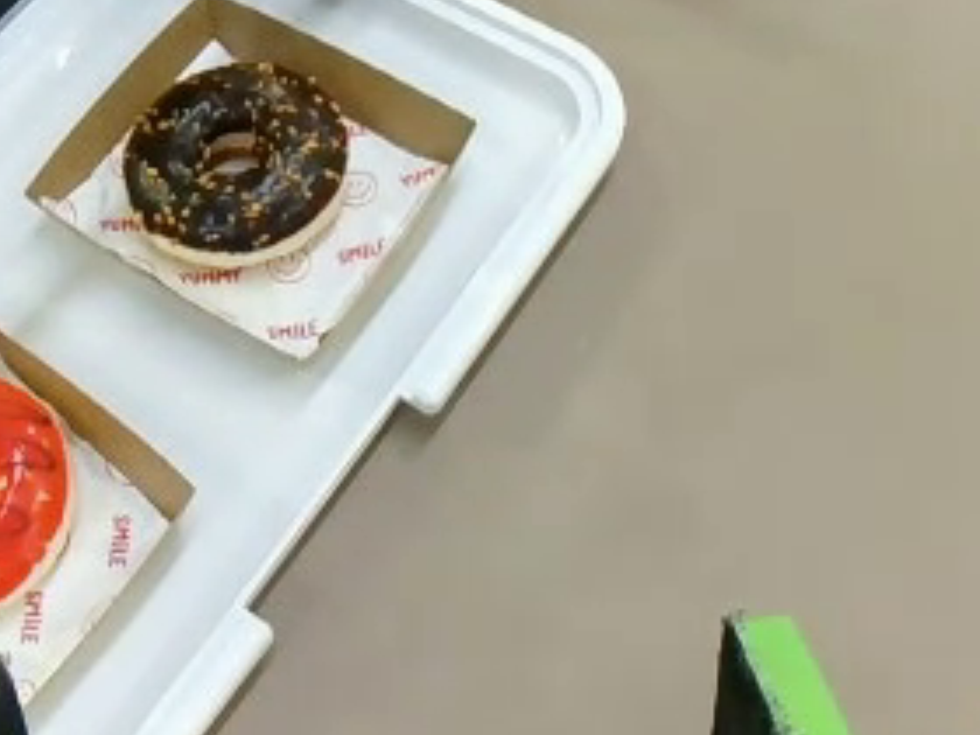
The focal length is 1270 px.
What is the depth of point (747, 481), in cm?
47.6
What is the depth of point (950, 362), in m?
0.494
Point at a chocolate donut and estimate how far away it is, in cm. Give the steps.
Location: (239, 159)
Edges: (127, 194), (343, 135)
Span in the image = √((343 − 127)² + (194 − 135)²) = 224 px
True span ≈ 9.1 cm
Distance = focal length × true span / span in the image = 1270 × 9.1 / 224 = 51.6 cm
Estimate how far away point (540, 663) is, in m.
0.448
